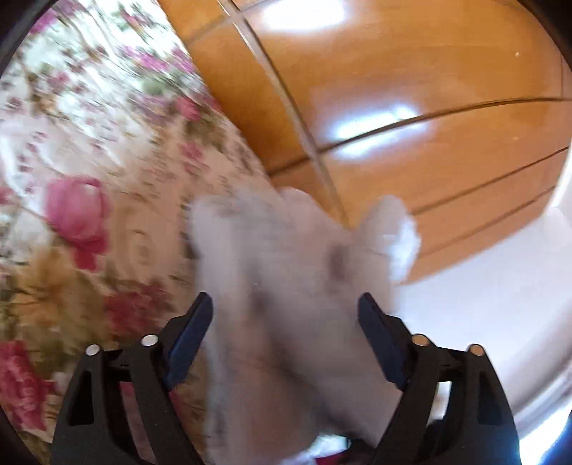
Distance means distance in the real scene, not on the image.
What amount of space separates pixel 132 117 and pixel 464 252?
1.601 m

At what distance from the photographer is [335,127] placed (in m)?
0.463

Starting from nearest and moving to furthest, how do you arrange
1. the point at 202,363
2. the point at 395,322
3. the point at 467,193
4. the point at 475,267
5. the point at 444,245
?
the point at 395,322 → the point at 202,363 → the point at 467,193 → the point at 444,245 → the point at 475,267

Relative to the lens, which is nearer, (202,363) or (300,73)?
(202,363)

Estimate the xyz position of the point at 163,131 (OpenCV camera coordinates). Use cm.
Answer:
(-13.7, -11.9, 19.7)

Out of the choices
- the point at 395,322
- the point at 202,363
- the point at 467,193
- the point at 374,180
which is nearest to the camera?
the point at 395,322

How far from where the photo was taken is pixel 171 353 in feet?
0.212

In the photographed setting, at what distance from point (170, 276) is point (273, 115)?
15.94 inches

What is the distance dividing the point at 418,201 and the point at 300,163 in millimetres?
468

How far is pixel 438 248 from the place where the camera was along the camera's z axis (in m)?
0.964

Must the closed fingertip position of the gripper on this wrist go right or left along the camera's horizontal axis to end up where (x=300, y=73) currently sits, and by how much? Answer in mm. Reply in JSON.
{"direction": "right", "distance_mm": 29}

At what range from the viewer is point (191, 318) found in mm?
85

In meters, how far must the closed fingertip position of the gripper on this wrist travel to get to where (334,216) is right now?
0.595

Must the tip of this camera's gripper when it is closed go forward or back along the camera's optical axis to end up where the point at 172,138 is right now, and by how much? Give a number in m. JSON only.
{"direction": "forward", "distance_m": 0.082}

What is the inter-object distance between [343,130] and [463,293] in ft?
4.384

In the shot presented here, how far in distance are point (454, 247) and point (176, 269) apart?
1328mm

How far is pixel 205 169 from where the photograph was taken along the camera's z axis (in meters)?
0.265

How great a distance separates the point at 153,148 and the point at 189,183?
0.060m

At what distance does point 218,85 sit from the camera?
353mm

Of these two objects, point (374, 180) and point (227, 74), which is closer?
point (227, 74)

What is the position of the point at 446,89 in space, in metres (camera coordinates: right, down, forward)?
(0.420, -0.391, 0.360)

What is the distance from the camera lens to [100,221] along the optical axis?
0.354ft

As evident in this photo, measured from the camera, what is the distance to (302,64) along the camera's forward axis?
0.340 metres

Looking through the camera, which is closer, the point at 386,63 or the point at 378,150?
the point at 386,63

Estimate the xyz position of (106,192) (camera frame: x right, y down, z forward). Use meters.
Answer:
(-0.129, -0.033, 0.117)

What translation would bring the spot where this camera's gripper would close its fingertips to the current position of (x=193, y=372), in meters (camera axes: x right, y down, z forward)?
(-0.069, 0.065, 0.002)

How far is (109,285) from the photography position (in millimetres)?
102
